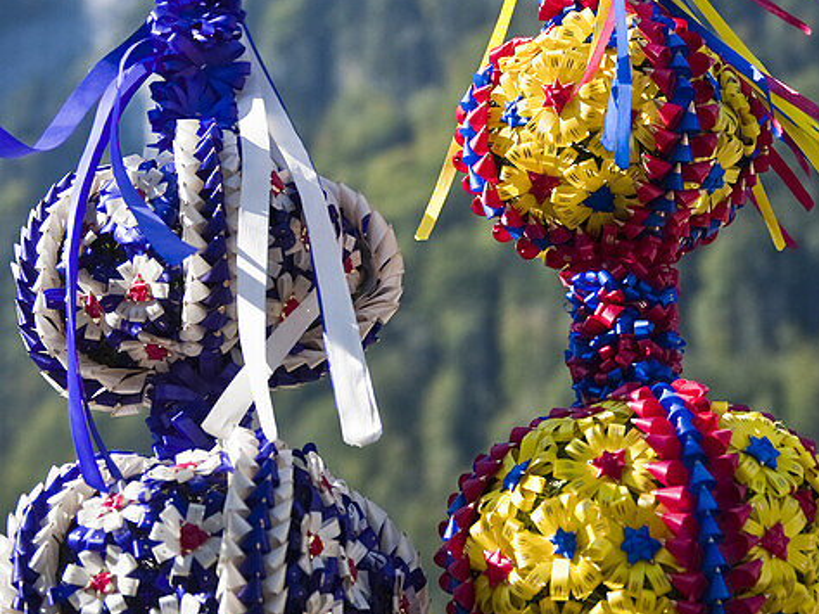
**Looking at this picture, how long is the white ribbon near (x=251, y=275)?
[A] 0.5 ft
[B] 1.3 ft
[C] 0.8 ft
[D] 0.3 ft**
[C] 0.8 ft

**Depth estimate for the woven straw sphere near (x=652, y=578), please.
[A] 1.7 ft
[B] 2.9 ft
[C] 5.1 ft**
[C] 5.1 ft

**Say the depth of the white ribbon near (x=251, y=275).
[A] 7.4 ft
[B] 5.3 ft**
[B] 5.3 ft

